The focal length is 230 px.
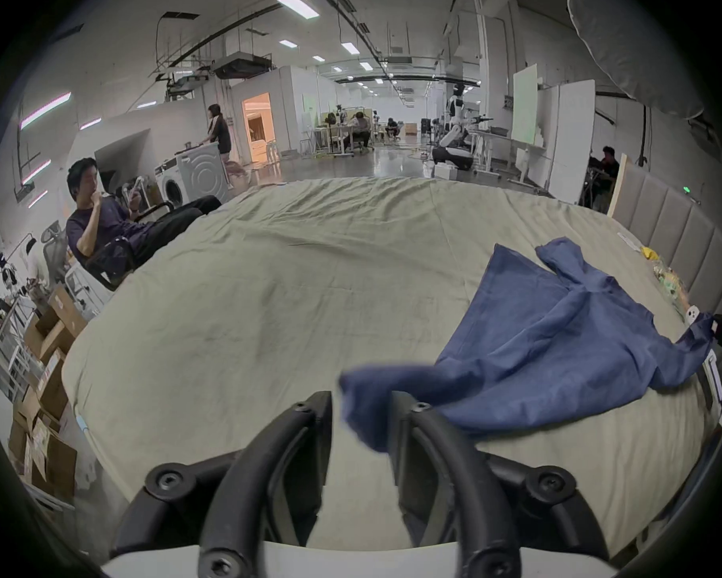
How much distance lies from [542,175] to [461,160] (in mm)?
1387

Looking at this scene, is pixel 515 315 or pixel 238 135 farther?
pixel 238 135

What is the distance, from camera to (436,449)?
0.200ft

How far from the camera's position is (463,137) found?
3064 mm

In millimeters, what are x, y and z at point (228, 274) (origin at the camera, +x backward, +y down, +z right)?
(-389, -29, -257)

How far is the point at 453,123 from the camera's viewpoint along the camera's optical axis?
2867 mm

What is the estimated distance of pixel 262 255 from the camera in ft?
1.416

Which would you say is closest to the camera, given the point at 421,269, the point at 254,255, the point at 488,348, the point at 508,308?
the point at 488,348

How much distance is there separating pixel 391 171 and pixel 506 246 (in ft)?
10.722

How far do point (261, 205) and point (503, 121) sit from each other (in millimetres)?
5325

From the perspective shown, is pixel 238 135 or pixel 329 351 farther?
pixel 238 135

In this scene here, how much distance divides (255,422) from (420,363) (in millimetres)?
186

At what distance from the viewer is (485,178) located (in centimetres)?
292.2

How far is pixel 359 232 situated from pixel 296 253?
13.9 centimetres

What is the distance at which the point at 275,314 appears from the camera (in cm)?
30.3

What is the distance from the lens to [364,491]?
139 millimetres

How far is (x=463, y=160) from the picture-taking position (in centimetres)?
311.6

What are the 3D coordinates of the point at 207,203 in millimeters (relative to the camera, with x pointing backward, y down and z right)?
(-926, -442, -778)

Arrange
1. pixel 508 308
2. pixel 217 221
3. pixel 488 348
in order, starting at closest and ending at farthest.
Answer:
pixel 488 348 < pixel 508 308 < pixel 217 221

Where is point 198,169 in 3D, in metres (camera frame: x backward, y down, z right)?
(-1.672, -1.215, -1.617)

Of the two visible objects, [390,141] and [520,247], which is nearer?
[520,247]

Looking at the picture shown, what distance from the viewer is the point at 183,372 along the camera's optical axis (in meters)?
0.229

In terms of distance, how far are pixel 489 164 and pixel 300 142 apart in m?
4.883
